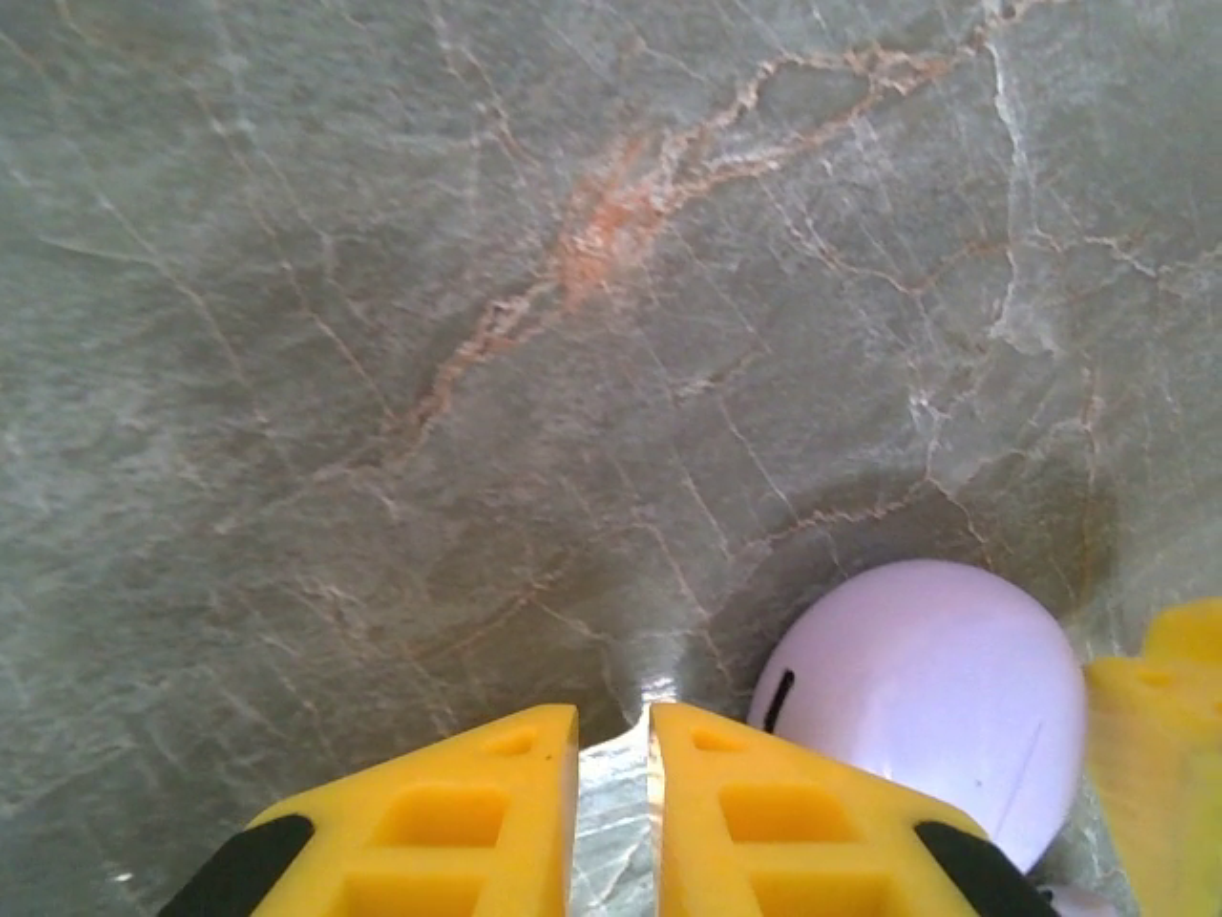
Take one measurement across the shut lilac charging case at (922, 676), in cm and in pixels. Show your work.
Real span ≈ 4.4 cm
Opposite edges: (804, 612), (1083, 764)
Apparent span = √((1083 − 804)² + (764 − 612)²) = 318 px
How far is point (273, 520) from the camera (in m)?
0.080
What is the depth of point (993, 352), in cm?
11.0
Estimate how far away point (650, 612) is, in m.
0.098
